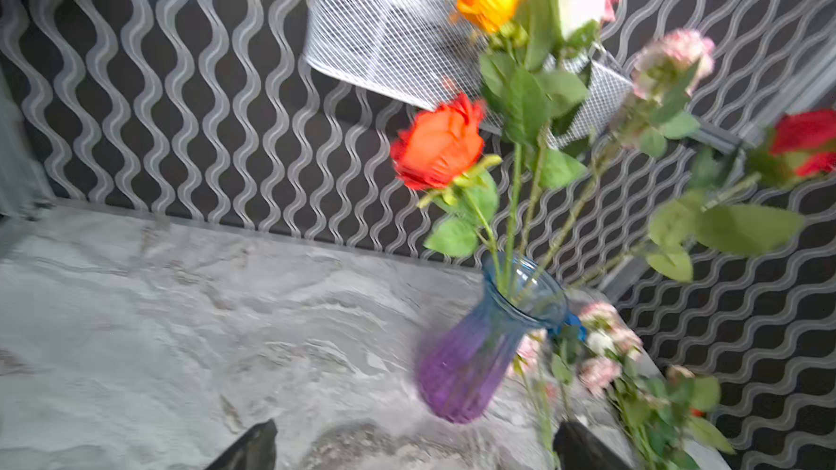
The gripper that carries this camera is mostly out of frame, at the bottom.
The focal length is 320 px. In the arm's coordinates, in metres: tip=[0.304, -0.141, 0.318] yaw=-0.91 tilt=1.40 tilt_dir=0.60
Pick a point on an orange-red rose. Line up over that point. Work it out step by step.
Orange-red rose: at (437, 149)
Going straight down, the gripper lands: below the picture
Offset right in the picture ≈ 0.005 m
Offset up in the picture ≈ 0.189 m
Picture right, in the arm's axes = (cos(yaw), sin(yaw)) = (cos(-0.91), sin(-0.91)) = (0.614, -0.790)
Picture up, in the arm's axes = (-sin(yaw), cos(yaw)) = (0.790, 0.614)
Move = offset right · picture right + offset up · picture up = 0.005 · (0.614, -0.790) + 0.189 · (0.790, 0.614) = (0.152, 0.112) m
New position = tip + move = (0.304, -0.141) + (0.152, 0.112) = (0.456, -0.029) m
Length of the move = √(0.152² + 0.112²) = 0.189 m
Lined up before the move (within 0.02 m)? 0.189 ≥ 0.02, so no
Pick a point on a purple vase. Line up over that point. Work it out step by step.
Purple vase: at (462, 369)
Going straight down, the gripper lands: below the picture
Offset right in the picture ≈ 0.131 m
Offset up in the picture ≈ 0.198 m
Picture right, in the arm's axes = (cos(yaw), sin(yaw)) = (cos(-0.91), sin(-0.91)) = (0.614, -0.790)
Picture up, in the arm's axes = (-sin(yaw), cos(yaw)) = (0.790, 0.614)
Move = offset right · picture right + offset up · picture up = 0.131 · (0.614, -0.790) + 0.198 · (0.790, 0.614) = (0.237, 0.018) m
New position = tip + move = (0.304, -0.141) + (0.237, 0.018) = (0.541, -0.123) m
Length of the move = √(0.237² + 0.018²) = 0.238 m
Lined up before the move (within 0.02 m)? 0.238 ≥ 0.02, so no
